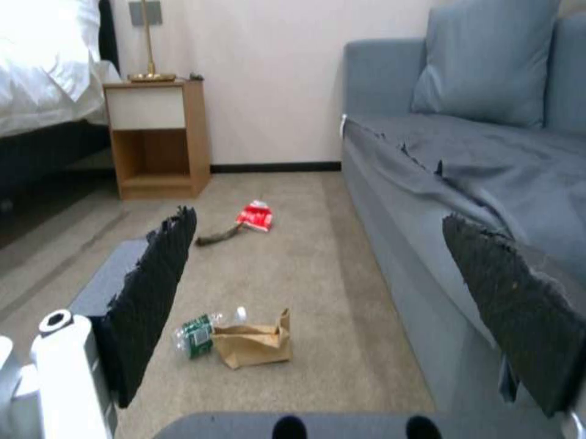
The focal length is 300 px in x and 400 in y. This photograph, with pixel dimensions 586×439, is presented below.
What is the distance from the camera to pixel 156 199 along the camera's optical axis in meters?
1.524

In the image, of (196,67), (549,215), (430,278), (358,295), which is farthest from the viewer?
(196,67)

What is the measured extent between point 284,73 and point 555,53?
4.034ft

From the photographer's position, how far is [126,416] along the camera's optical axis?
57.2 centimetres

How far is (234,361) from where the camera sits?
66.3cm

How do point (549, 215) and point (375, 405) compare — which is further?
point (375, 405)

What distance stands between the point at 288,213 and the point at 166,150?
89.2cm

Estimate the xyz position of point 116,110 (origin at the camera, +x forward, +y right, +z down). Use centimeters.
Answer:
(141.3, -85.1, -40.3)

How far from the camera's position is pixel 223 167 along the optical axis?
1.891 metres

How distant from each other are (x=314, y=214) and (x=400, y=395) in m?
0.818

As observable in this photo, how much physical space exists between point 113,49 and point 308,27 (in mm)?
1128

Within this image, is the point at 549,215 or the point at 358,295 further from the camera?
the point at 358,295

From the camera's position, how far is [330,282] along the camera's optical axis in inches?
36.24

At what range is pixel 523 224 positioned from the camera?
1.289ft

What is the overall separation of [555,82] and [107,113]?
185.3 centimetres

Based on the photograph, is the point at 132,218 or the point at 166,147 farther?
the point at 166,147

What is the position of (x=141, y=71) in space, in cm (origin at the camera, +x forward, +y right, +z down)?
(173.0, -89.4, -66.9)

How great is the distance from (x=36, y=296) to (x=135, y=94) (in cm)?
81.1

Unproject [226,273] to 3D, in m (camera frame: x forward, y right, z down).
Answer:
(0.972, -0.219, 0.128)

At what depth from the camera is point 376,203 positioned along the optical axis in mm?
911

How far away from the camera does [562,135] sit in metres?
0.901

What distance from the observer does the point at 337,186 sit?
64.49 inches

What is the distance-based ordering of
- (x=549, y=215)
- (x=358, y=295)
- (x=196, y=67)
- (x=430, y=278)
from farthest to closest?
(x=196, y=67) → (x=358, y=295) → (x=430, y=278) → (x=549, y=215)
